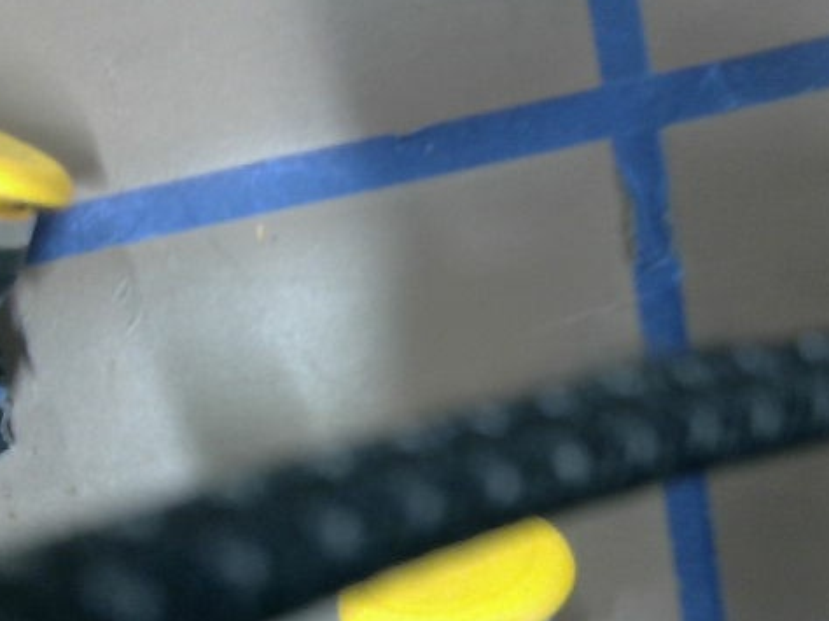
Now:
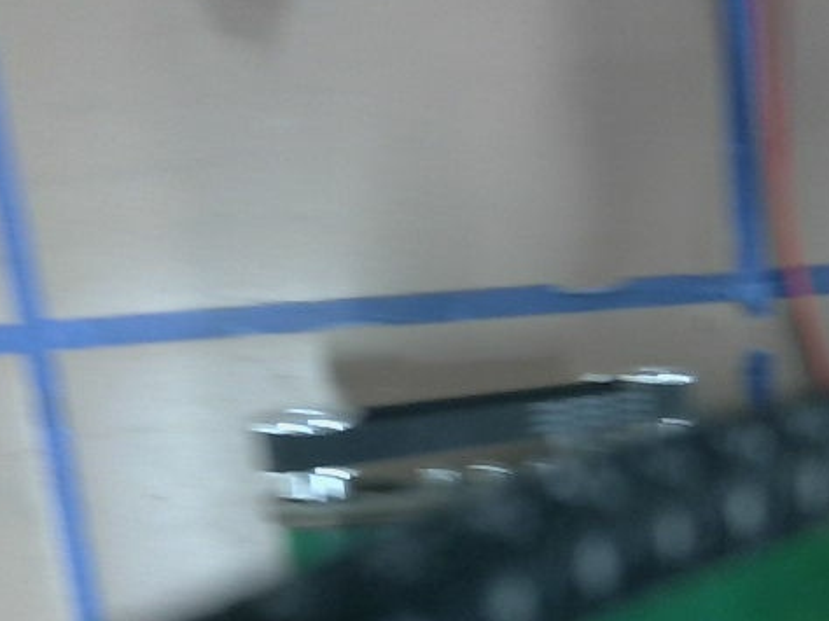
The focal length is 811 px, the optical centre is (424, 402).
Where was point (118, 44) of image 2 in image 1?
out of view
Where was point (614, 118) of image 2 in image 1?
out of view
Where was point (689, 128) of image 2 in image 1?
out of view
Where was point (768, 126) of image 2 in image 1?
out of view
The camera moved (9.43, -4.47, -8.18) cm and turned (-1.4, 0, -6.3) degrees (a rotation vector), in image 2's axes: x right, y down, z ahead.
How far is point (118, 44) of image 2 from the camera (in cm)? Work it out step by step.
In image 1: out of view, so can't triangulate
Estimated depth ≈ 25.0 cm
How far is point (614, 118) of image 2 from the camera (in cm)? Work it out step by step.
In image 1: out of view, so can't triangulate
Estimated depth ≈ 25.1 cm
